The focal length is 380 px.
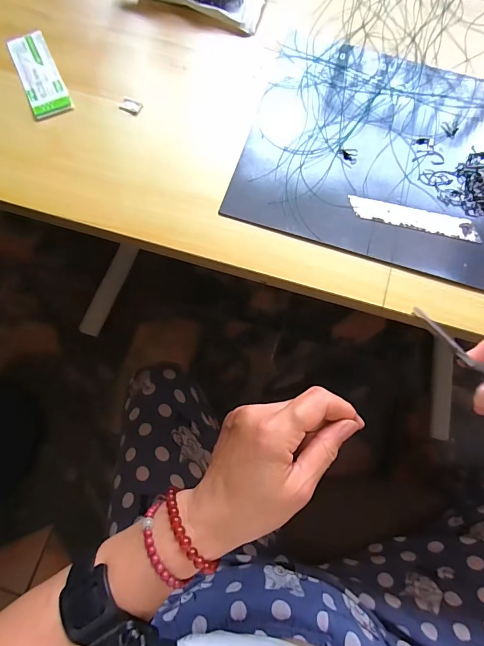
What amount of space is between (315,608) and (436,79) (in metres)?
0.510

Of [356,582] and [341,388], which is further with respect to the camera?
[341,388]

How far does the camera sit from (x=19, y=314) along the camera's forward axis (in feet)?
3.755

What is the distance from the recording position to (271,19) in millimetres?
356

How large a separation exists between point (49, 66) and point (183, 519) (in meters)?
0.383

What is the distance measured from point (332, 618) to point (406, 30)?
1.860 ft

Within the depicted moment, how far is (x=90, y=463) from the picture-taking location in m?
1.046

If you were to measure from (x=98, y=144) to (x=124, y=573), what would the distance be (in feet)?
1.045

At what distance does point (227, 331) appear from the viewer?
1085mm

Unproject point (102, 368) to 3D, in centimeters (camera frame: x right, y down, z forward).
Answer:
(-39.6, 12.9, 109.9)

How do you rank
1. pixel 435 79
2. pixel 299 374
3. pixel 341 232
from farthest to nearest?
pixel 299 374
pixel 435 79
pixel 341 232

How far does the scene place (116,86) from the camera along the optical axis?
1.082 ft

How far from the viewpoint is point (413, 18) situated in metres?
0.358

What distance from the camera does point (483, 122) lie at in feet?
1.044

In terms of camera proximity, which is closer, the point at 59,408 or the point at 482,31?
the point at 482,31

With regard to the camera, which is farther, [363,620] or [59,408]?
[59,408]

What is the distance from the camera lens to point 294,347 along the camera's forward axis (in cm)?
111.1

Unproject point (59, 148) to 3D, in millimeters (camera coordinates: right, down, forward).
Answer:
(-145, -139, 312)

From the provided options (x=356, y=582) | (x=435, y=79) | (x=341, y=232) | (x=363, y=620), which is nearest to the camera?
(x=341, y=232)

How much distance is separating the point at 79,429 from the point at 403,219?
3.403ft

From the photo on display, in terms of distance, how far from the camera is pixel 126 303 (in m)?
1.120

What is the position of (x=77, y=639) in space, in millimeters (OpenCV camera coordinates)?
(-107, 206, 248)

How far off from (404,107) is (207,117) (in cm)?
16.8
